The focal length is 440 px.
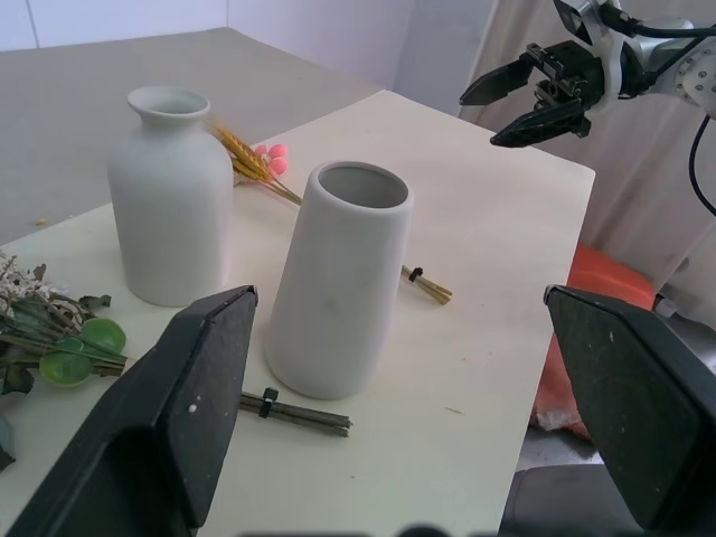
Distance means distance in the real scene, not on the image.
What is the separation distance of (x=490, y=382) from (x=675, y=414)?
0.870ft

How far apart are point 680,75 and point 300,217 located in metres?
0.355

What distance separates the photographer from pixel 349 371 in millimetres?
264

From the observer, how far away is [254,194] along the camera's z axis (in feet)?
1.445

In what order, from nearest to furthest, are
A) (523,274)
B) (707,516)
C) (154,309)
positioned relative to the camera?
(707,516) → (154,309) → (523,274)

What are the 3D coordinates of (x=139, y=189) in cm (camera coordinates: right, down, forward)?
(-12.6, -4.7, 25.2)

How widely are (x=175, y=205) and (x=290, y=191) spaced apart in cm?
18.0

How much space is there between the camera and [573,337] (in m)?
0.092

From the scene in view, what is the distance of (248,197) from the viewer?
17.07 inches

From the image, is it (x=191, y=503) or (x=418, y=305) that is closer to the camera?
(x=191, y=503)

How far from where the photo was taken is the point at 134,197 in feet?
0.836

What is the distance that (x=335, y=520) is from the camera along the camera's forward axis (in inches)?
8.83

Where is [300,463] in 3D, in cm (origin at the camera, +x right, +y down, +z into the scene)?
(-3.2, 10.7, 24.4)

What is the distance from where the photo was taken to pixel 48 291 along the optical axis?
0.800 feet

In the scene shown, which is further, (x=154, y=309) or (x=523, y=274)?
(x=523, y=274)

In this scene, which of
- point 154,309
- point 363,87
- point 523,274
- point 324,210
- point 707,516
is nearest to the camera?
point 707,516

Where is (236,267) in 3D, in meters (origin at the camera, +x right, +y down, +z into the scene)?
(-0.097, -0.003, 0.353)

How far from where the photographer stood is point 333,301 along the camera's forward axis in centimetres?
23.1

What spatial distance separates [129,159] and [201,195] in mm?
44

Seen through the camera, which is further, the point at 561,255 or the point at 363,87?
the point at 363,87

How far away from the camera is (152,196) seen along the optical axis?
0.254 m

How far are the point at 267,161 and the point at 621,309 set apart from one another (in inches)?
16.02
